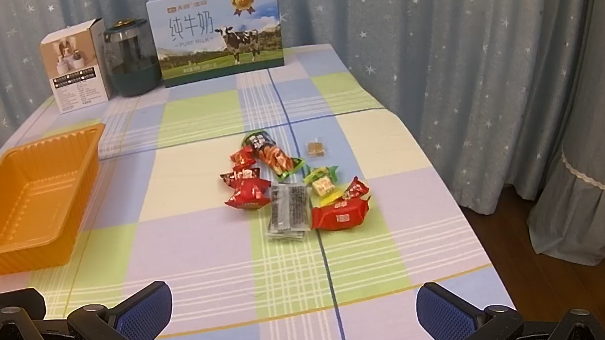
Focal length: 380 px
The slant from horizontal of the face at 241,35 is 88 degrees.
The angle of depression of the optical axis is 36 degrees.
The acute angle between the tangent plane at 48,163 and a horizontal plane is 77 degrees.
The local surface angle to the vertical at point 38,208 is 89 degrees.
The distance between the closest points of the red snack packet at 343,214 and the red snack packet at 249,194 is 0.053 meters.
